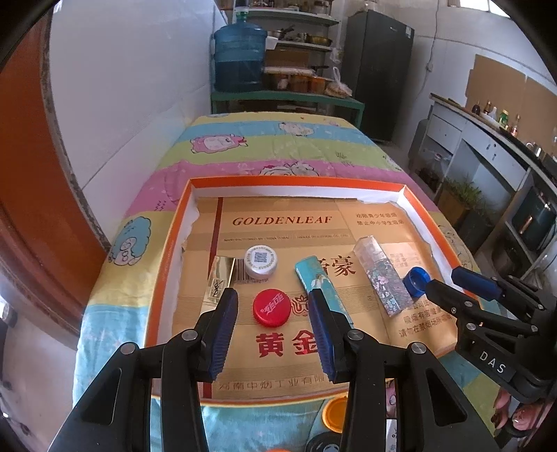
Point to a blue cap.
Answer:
(416, 280)

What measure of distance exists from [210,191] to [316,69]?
7.079 ft

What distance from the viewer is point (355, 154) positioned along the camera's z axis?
1.321 feet

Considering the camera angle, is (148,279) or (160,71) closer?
(148,279)

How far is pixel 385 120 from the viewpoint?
5.955ft

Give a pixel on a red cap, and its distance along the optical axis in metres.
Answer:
[271, 308], 0.155 metres

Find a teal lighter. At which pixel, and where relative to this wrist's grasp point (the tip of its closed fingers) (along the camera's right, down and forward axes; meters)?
(315, 281), offset (0.034, 0.001, 0.042)

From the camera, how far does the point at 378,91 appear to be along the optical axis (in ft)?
5.152

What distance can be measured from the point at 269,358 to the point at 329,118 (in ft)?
2.293

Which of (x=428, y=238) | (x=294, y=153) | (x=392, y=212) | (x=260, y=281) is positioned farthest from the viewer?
(x=294, y=153)

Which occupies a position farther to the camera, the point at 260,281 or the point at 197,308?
the point at 260,281

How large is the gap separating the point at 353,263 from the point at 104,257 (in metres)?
0.277

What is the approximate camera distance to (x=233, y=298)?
0.362 feet

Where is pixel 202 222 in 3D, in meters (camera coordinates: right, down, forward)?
(-0.080, -0.018, 0.231)

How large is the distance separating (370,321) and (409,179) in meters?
0.335

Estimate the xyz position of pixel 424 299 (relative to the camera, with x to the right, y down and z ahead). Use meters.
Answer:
(0.155, 0.064, 0.176)

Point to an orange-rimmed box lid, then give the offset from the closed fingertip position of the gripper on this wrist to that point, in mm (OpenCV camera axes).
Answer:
(176, 223), offset (-94, -50, 61)

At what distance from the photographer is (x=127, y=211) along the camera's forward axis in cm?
24.9

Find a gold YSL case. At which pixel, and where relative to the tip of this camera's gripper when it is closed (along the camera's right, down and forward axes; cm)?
(219,280), offset (-4.2, -0.2, 3.1)

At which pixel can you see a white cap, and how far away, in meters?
(260, 260), 0.183 meters

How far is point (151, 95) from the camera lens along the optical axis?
0.910ft

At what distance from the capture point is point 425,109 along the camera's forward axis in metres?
1.469

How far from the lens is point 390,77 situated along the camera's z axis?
1444mm
